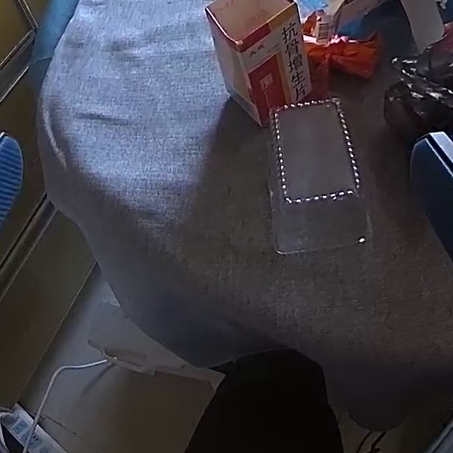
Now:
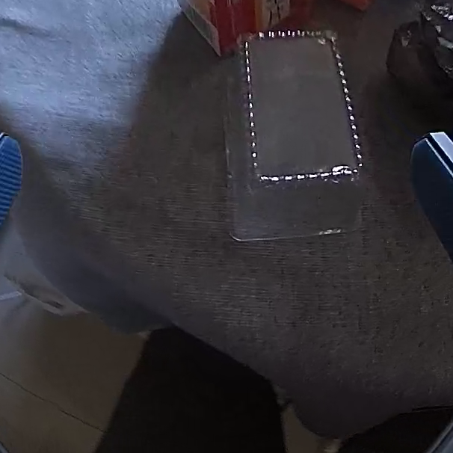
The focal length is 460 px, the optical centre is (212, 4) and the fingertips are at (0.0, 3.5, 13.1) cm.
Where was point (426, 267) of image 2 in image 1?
[424, 263]
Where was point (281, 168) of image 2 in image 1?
[303, 196]
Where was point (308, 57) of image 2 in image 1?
[320, 119]
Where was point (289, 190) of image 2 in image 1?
[314, 214]
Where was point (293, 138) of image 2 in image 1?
[315, 179]
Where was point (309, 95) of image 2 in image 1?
[324, 147]
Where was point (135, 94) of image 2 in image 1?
[200, 160]
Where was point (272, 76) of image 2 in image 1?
[296, 137]
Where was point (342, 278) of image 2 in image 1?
[359, 275]
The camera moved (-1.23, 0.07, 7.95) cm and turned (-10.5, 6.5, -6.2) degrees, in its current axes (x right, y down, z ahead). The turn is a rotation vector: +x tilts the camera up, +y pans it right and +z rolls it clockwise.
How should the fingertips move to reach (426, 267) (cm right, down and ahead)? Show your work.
In image 1: (424, 263)
Lens distortion: large, but it has little effect on this depth
Corrected for the turn = (424, 263) rotated by (10.5, -6.5, 6.2) degrees = (328, 170)
Shift in x = 328 - 426 = -98 px
Pixels from centre = 328 - 212 = 116 px
Depth = (focal length × move right - pixels from centre × move ahead) / shift = (460 × (-1.23) - 116 × 7.95) / (-98) = (-565.8 - 922.2) / (-98) = -1488 / (-98) = 15.2 cm
Right of the camera ≈ 8.8 cm
Down from the camera ≈ 10.9 cm
From the fingertips = (right, down, depth) - fingertips = (8.8, 10.9, 15.2) - (0.0, 3.5, 13.1) = (8.8, 7.4, 2.1) cm
Between the fingers? no
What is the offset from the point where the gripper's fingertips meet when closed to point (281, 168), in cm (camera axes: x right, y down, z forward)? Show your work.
In image 1: (303, 196)
Lens distortion: too large to triangulate
Depth ≈ 14.9 cm
Right of the camera ≈ 2.3 cm
Down from the camera ≈ 5.6 cm
From the fingertips = (right, down, depth) - fingertips = (2.3, 5.6, 14.9) - (0.0, 3.5, 13.1) = (2.3, 2.1, 1.8) cm
Between the fingers? no
